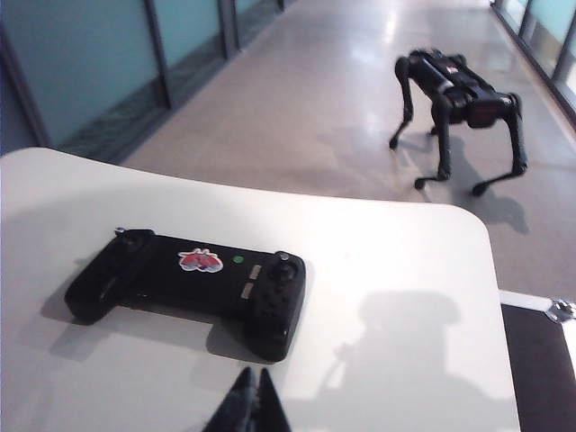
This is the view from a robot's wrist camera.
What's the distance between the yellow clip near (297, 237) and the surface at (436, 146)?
I'd need a view that shows the yellow clip, and this one doesn't.
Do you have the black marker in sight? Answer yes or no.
no
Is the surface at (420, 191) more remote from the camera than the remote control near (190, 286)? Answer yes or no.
yes
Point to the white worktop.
(396, 270)
